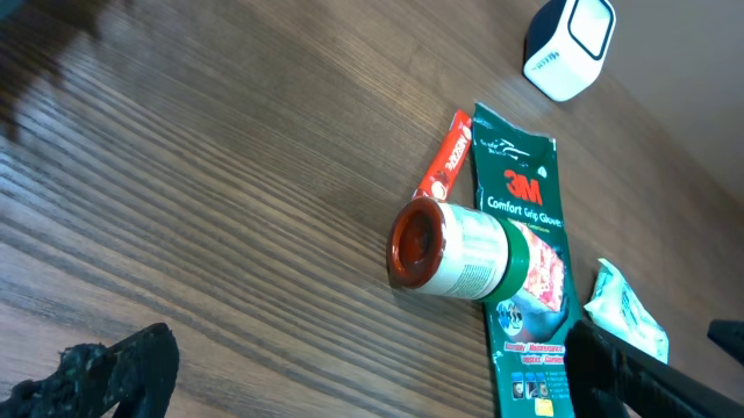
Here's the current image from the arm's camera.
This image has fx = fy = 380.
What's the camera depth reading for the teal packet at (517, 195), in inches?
~14.7 inches

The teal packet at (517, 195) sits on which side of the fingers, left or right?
right

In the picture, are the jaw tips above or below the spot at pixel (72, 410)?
above

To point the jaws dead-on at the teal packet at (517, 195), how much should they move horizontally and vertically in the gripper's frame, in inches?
right 5.6 inches; down 3.1 inches

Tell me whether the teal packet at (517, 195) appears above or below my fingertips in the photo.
above

